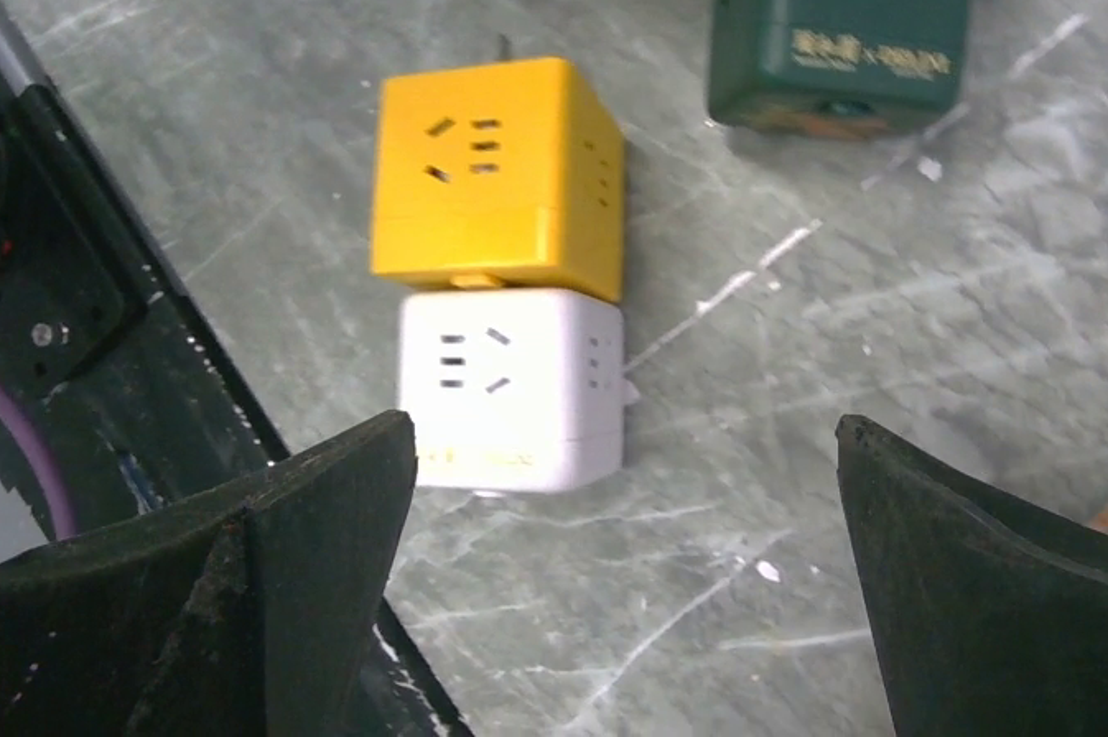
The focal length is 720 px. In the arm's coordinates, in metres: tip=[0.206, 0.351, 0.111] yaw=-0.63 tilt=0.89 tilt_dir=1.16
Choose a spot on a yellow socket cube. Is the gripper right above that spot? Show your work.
Yellow socket cube: at (499, 157)
Going straight down, the gripper lands at: (712, 391)
Offset right in the picture ≈ -0.046 m
Offset up in the picture ≈ 0.068 m
Picture right, in the arm's axes = (cos(yaw), sin(yaw)) = (cos(-0.63), sin(-0.63)) = (0.808, -0.589)
Picture up, in the arm's axes = (-sin(yaw), cos(yaw)) = (0.589, 0.808)
Move = offset right × picture right + offset up × picture up = -0.046 × (0.808, -0.589) + 0.068 × (0.589, 0.808) = (0.003, 0.082) m
Goal = tip + move = (0.206, 0.351) + (0.003, 0.082) = (0.209, 0.433) m
Length of the move = √(0.003² + 0.082²) = 0.082 m
Lined up (within 0.02 m)? 0.082 ≥ 0.02, so no
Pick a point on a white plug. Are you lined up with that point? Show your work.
White plug: at (512, 392)
Going straight down, the gripper lands at: (712, 391)
Offset right in the picture ≈ -0.045 m
Offset up in the picture ≈ 0.003 m
Picture right, in the arm's axes = (cos(yaw), sin(yaw)) = (cos(-0.63), sin(-0.63)) = (0.808, -0.589)
Picture up, in the arm's axes = (-sin(yaw), cos(yaw)) = (0.589, 0.808)
Move = offset right × picture right + offset up × picture up = -0.045 × (0.808, -0.589) + 0.003 × (0.589, 0.808) = (-0.035, 0.029) m
Goal = tip + move = (0.206, 0.351) + (-0.035, 0.029) = (0.171, 0.380) m
Length of the move = √((-0.035)² + 0.029²) = 0.045 m
Lined up (within 0.02 m)? 0.045 ≥ 0.02, so no
